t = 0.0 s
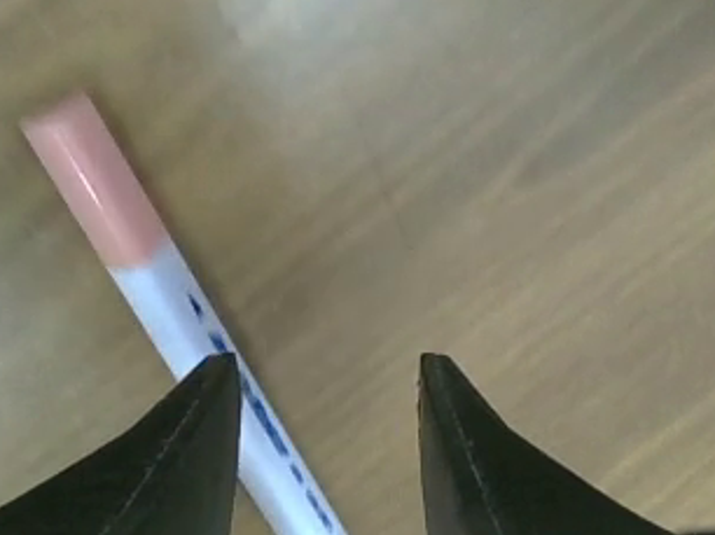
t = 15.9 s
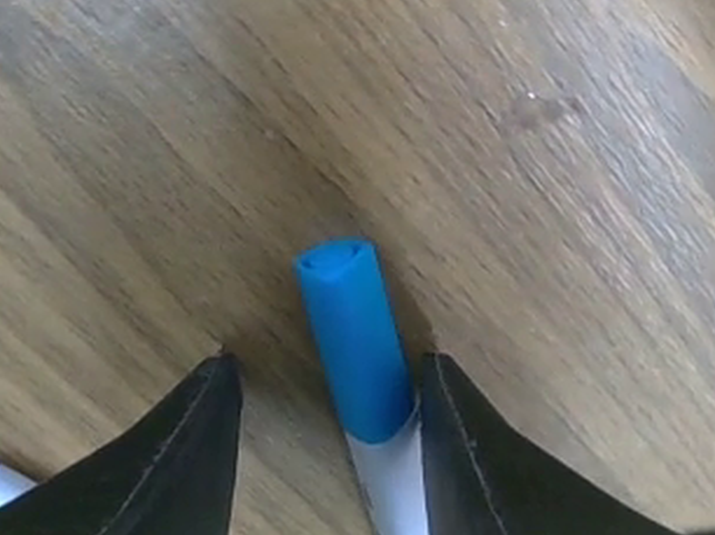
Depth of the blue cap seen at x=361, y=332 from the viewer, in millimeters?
139
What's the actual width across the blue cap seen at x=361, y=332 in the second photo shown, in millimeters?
13
